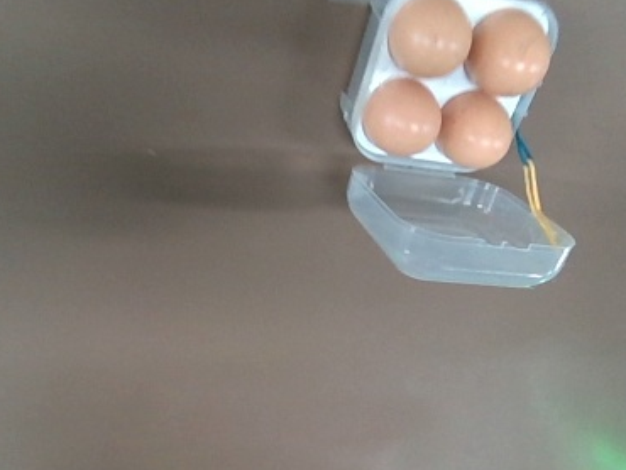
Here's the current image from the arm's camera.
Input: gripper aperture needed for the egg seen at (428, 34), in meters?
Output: 0.042 m.
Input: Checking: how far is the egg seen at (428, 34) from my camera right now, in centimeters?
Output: 33.1 cm.
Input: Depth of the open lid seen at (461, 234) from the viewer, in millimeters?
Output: 313 mm.
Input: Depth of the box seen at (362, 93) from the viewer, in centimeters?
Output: 36.6 cm.
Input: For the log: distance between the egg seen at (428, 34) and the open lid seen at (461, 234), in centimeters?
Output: 10.5 cm.
